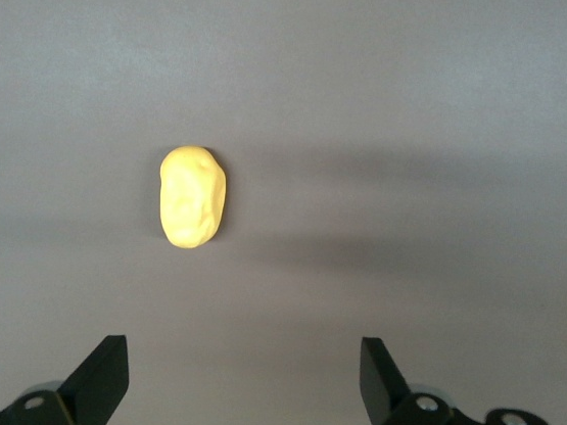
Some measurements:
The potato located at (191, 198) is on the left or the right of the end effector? Left
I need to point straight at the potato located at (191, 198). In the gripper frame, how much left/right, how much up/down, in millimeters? Left 57 millimeters, up 59 millimeters
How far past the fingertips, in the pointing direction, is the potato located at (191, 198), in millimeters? 180 millimeters
